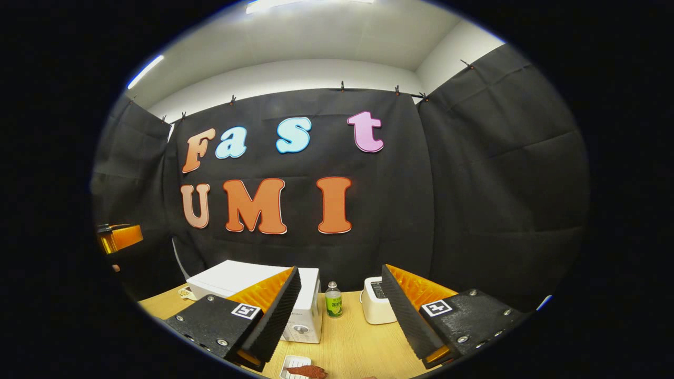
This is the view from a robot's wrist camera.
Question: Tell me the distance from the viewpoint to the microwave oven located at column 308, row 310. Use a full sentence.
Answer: The camera is separated from the microwave oven located at column 308, row 310 by 0.291 meters.

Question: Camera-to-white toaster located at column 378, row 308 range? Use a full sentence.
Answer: In camera coordinates, the white toaster located at column 378, row 308 has a depth of 0.389 meters.

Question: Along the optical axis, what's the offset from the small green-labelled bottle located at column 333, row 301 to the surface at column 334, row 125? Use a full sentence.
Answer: Subtracting the depth of the small green-labelled bottle located at column 333, row 301 from that of the surface at column 334, row 125 gives 0.319 meters.

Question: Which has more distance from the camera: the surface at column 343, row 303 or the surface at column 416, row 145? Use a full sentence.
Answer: Of the surface at column 416, row 145 and the surface at column 343, row 303, the one sitting further away is the surface at column 416, row 145.

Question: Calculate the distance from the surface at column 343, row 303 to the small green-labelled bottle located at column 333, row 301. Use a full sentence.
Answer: The real-world distance between the surface at column 343, row 303 and the small green-labelled bottle located at column 333, row 301 is approximately 0.159 meters.

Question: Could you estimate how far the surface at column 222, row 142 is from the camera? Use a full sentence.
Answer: The distance from the camera to the surface at column 222, row 142 is 0.742 meters.

